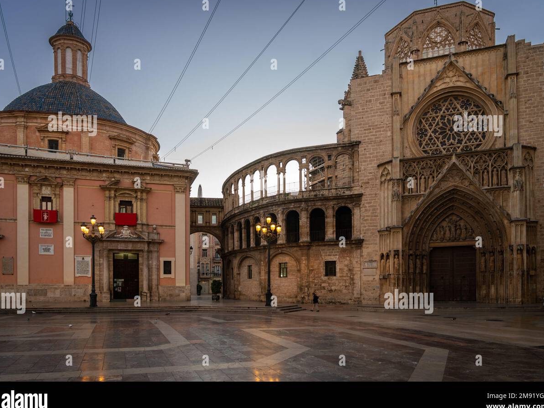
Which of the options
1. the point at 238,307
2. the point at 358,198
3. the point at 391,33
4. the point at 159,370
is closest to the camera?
the point at 159,370

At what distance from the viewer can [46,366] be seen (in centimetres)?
970

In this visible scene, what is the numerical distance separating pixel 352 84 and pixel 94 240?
2244cm

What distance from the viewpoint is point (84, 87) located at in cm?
4195

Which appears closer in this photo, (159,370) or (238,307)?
(159,370)

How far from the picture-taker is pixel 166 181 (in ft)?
114

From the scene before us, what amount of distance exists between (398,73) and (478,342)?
25.3 m

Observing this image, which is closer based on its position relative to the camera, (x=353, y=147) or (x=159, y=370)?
(x=159, y=370)

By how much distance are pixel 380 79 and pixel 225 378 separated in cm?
3112

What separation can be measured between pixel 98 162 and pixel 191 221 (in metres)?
18.9

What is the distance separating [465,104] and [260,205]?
18.4m

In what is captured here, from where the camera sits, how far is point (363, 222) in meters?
35.1

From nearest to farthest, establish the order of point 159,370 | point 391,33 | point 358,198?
point 159,370
point 358,198
point 391,33

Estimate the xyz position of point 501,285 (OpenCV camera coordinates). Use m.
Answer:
(14.88, 5.30, 29.88)

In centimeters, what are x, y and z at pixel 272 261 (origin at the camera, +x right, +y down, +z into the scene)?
(0, 492, 3943)

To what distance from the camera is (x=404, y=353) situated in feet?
37.2

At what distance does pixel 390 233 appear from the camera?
1307 inches

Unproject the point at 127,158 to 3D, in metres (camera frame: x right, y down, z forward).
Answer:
(-11.47, -3.60, 36.82)

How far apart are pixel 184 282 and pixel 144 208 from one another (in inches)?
242

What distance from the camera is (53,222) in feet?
103

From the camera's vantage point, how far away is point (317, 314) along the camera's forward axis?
2592 centimetres

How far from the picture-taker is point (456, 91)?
33.5 m
